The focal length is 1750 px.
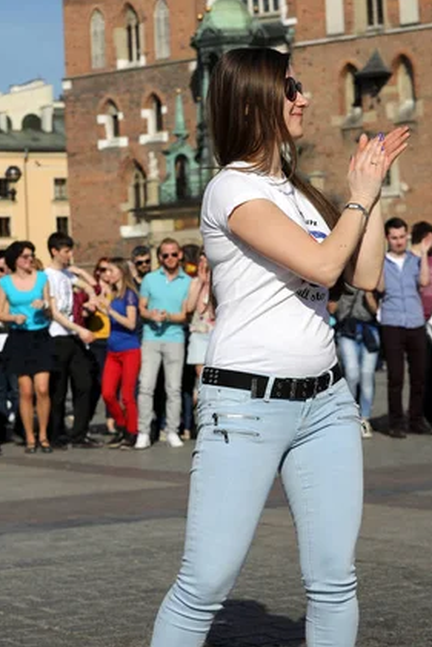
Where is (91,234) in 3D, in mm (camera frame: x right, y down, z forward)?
(-4057, -2905, 57063)

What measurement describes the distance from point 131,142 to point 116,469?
43758 millimetres

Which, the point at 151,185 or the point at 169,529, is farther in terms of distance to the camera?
the point at 151,185

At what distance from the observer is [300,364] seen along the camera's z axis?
14.6 feet

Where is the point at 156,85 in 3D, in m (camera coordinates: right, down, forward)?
(-1.90, -7.56, 55.42)

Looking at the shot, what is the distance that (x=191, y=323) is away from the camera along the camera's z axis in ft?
51.3

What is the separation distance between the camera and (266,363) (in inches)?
175

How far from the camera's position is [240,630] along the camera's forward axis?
253 inches

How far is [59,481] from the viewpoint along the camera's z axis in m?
12.2

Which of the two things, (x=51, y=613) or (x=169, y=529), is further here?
(x=169, y=529)

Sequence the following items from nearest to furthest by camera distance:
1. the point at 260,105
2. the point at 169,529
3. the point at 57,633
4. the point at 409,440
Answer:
the point at 260,105 < the point at 57,633 < the point at 169,529 < the point at 409,440

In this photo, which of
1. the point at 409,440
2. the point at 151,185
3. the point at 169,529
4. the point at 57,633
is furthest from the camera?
the point at 151,185

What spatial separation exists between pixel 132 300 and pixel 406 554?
26.6 feet

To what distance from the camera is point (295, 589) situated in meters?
7.28

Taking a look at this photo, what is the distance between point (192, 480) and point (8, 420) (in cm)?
1300

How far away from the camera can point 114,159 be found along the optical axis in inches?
2234

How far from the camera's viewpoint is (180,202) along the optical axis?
2004 inches

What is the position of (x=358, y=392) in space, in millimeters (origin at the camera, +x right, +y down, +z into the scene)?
(1268, 614, 15562)

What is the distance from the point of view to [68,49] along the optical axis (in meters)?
57.5

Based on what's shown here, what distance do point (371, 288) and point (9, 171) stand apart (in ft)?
98.0

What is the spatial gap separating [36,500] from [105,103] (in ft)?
153

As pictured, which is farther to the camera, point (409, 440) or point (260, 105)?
point (409, 440)

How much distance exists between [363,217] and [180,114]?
1960 inches
